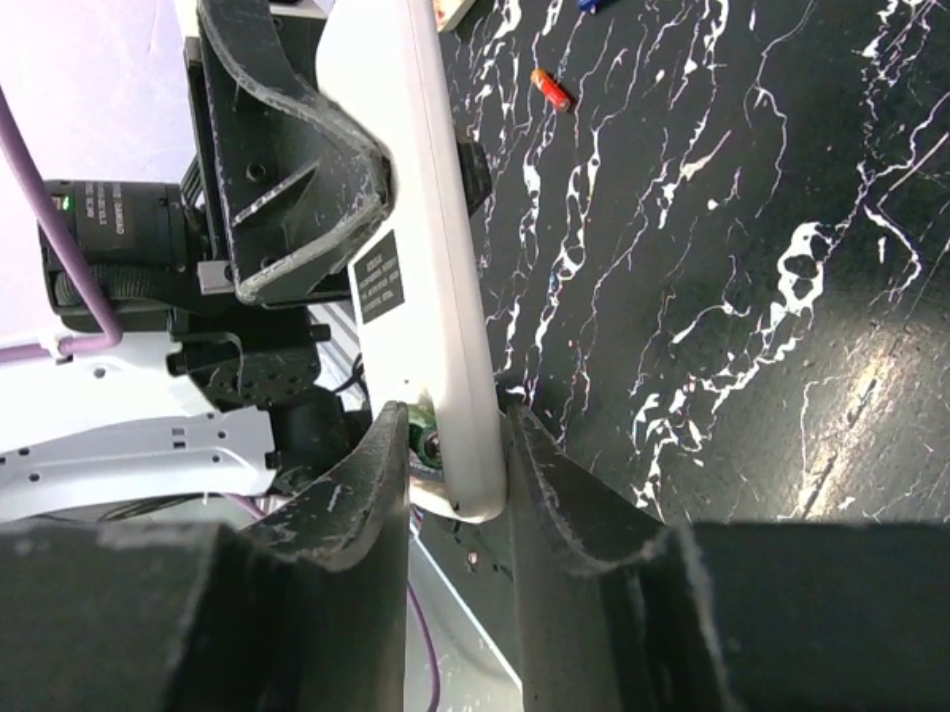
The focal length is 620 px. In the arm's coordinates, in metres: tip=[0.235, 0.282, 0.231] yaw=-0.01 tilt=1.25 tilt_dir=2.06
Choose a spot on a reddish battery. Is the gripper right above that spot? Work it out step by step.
Reddish battery: at (553, 92)
Where the gripper would land: (877, 410)
Gap right in the image ≈ -0.182 m
Gap up in the image ≈ 0.220 m
Image right, in the arm's axes = (cos(yaw), sin(yaw)) = (cos(-0.01), sin(-0.01)) = (1.000, -0.010)
Image up, in the arm's axes = (-sin(yaw), cos(yaw)) = (0.010, 1.000)
Move = gap right · image right + gap up · image up = -0.182 · (1.000, -0.010) + 0.220 · (0.010, 1.000) = (-0.180, 0.222) m
Target = tip + move = (0.235, 0.282) + (-0.180, 0.222) = (0.055, 0.504) m
Length of the move = √((-0.180)² + 0.222²) = 0.286 m
Lined up (within 0.02 m)? 0.286 ≥ 0.02, so no
